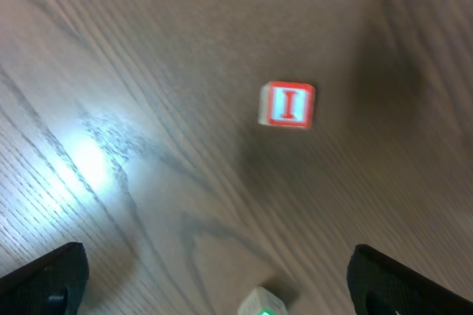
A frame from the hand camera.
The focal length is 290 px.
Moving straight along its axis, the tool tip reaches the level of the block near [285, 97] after 0.119 metres.
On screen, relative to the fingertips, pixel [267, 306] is lower.
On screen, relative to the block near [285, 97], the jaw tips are lower.
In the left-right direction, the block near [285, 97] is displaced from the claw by 0.048 metres to the right.
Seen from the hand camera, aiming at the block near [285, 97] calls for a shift up.
